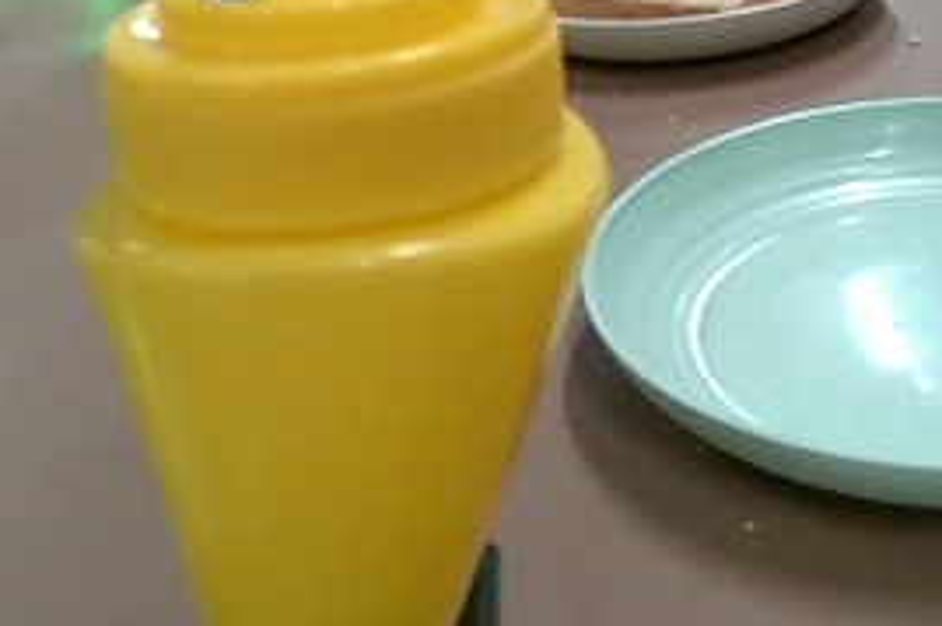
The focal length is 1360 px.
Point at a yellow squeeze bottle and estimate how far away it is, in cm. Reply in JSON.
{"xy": [334, 232], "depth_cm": 10.3}
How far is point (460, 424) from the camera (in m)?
0.109
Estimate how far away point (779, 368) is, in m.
0.357
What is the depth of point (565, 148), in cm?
11.5
